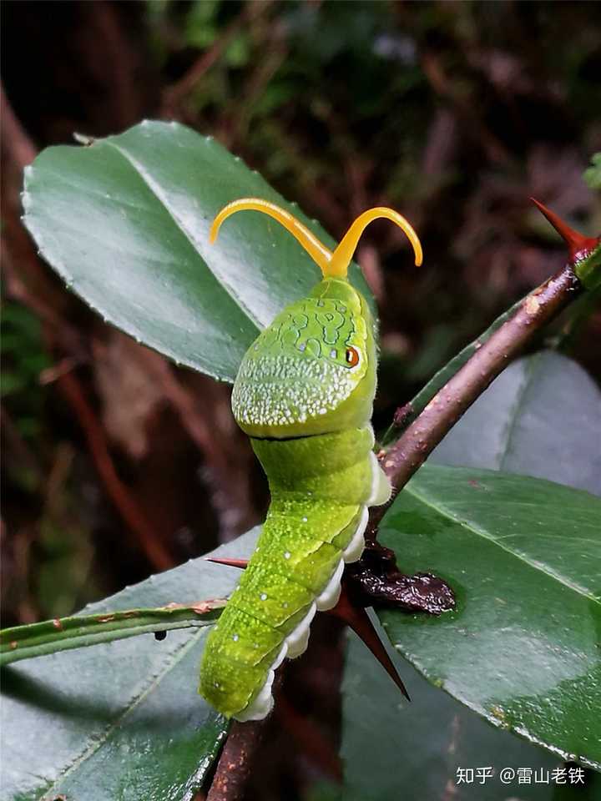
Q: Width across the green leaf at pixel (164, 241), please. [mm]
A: 22 mm.
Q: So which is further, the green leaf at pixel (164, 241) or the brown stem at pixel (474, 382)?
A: The green leaf.
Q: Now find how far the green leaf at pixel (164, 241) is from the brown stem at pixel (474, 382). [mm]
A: 43 mm.
